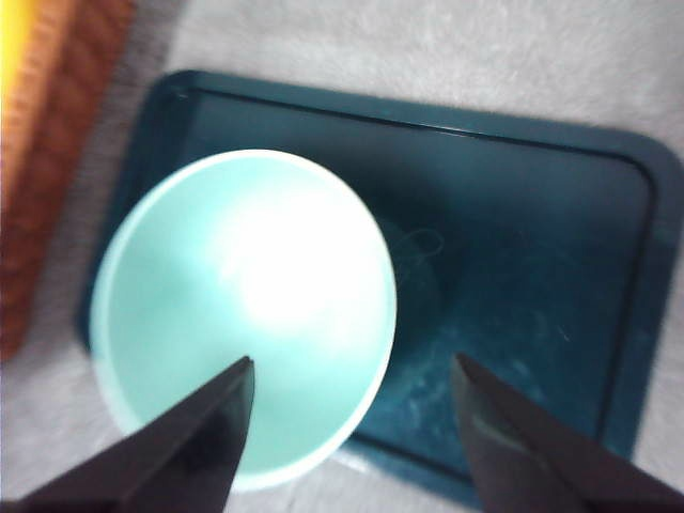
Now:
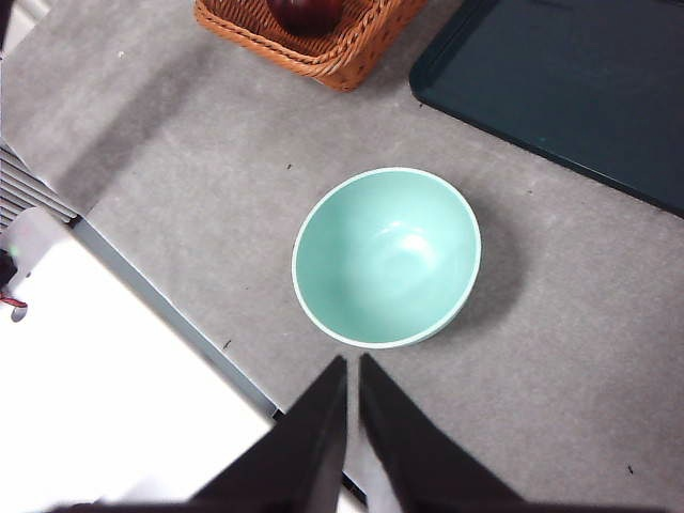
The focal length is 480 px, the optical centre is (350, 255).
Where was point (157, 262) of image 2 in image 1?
out of view
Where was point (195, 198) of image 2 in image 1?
out of view
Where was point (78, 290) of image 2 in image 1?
out of view
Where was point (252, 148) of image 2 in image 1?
out of view
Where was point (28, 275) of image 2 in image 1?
out of view
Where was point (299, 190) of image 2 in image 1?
out of view
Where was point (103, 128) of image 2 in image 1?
out of view
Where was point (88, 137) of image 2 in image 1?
out of view
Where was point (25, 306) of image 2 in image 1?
out of view
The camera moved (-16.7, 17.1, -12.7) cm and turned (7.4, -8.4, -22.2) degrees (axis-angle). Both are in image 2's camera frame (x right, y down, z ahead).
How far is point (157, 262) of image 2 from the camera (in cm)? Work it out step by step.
In image 1: out of view, so can't triangulate
Estimated depth ≈ 42.5 cm
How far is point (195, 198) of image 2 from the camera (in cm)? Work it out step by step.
In image 1: out of view, so can't triangulate
Estimated depth ≈ 43.9 cm
